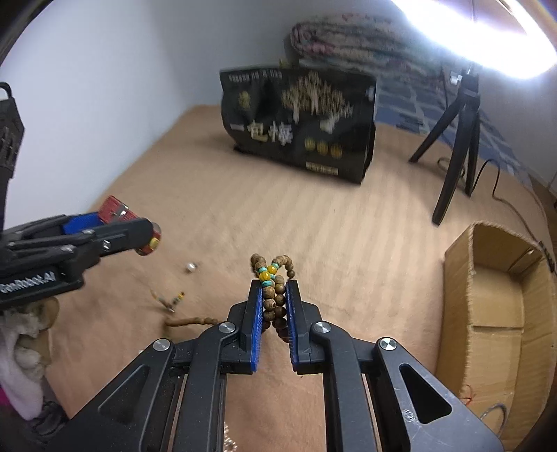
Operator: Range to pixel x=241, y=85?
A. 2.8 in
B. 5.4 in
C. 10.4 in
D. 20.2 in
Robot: C. 10.4 in
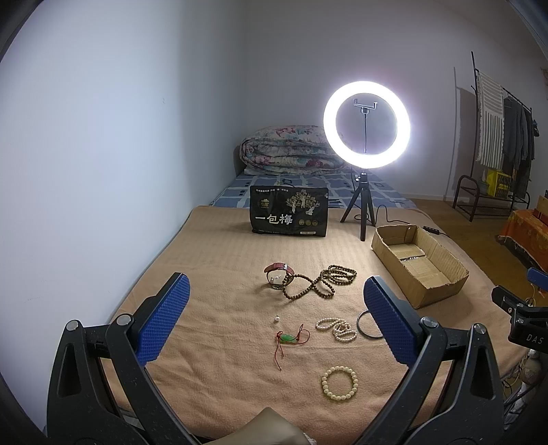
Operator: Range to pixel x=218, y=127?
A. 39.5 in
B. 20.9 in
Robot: A. 39.5 in
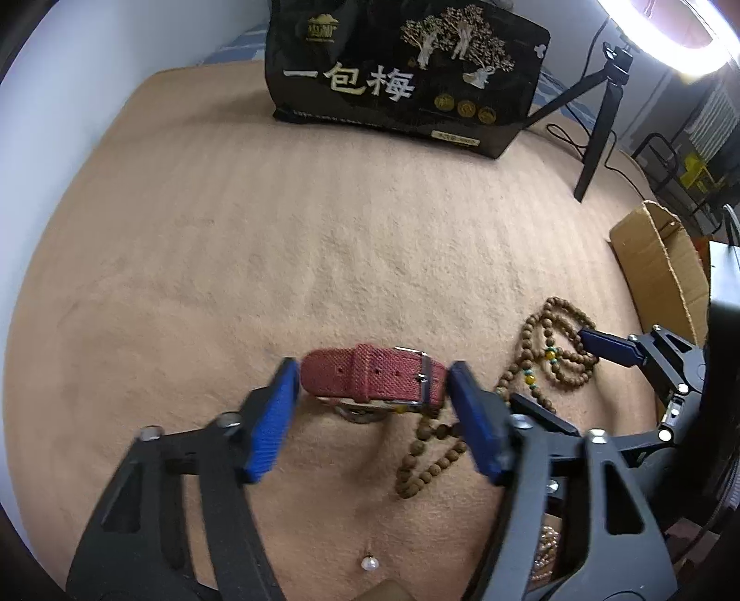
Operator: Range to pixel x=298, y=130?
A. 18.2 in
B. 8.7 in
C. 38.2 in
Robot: B. 8.7 in
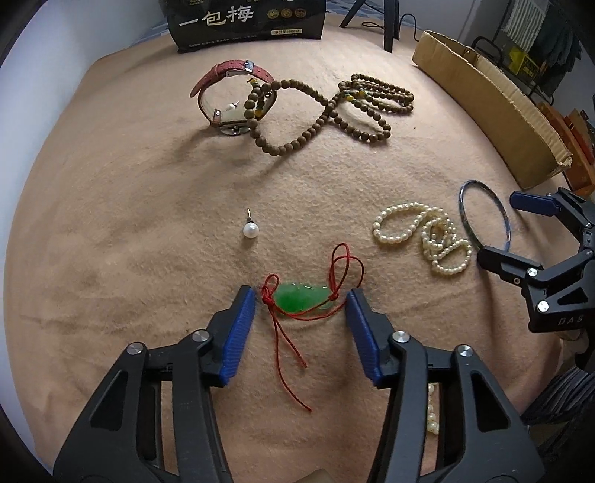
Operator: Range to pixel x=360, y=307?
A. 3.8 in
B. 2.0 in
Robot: A. 3.8 in
